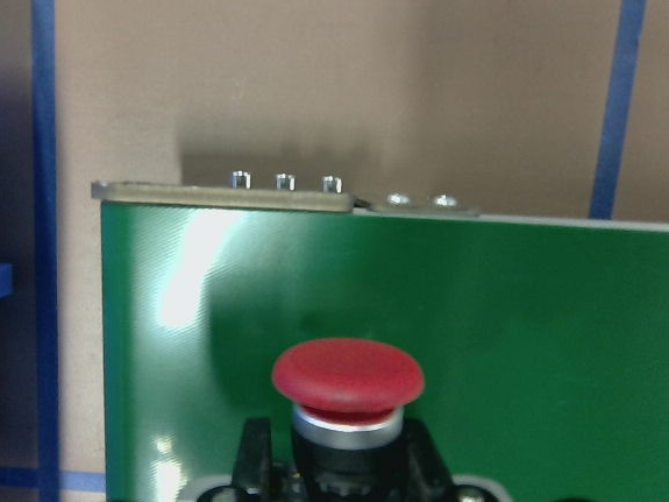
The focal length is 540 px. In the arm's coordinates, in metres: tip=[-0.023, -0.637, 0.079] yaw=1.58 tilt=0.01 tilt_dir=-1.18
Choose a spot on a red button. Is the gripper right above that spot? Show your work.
Red button: at (336, 375)
Going straight down, the gripper lands at: (341, 449)
Error right in the picture ~ -0.002 m
Error up in the picture ~ 0.028 m
Picture right, in the arm's axes = (cos(yaw), sin(yaw)) = (cos(1.58), sin(1.58)) = (-0.009, 1.000)
Picture up, in the arm's axes = (-sin(yaw), cos(yaw)) = (-1.000, -0.009)
Move = error right * picture right + error up * picture up = -0.002 * (-0.009, 1.000) + 0.028 * (-1.000, -0.009) = (-0.028, -0.002) m
Goal = tip + move = (-0.023, -0.637) + (-0.028, -0.002) = (-0.051, -0.639) m
Distance to move = sqrt((-0.028)**2 + (-0.002)**2) = 0.028 m
Lined up (within 0.02 m)? 0.028 >= 0.02, so no
